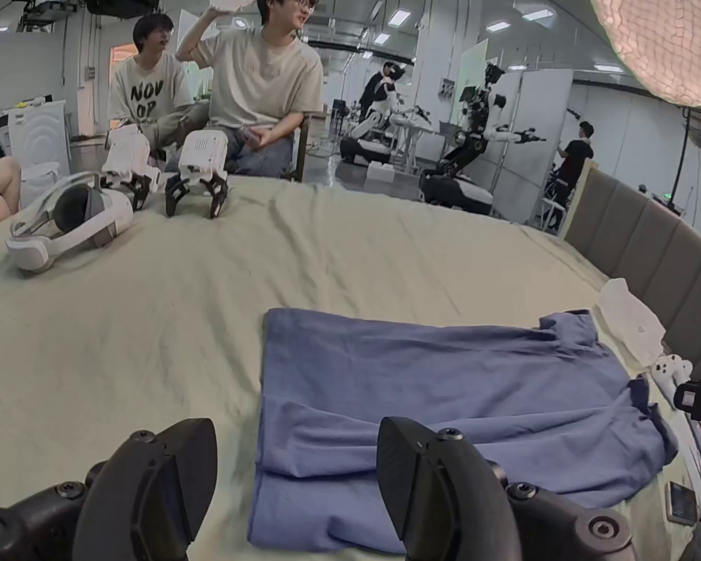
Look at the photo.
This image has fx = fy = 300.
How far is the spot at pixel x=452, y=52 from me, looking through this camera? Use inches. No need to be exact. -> 174 in
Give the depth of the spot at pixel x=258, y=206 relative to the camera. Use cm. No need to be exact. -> 67 cm
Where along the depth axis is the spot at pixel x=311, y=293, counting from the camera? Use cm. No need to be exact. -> 41 cm
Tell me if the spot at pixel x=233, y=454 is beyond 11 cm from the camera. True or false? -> true
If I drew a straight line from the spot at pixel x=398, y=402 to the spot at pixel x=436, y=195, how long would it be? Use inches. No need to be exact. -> 100 in
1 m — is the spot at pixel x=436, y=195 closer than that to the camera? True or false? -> false
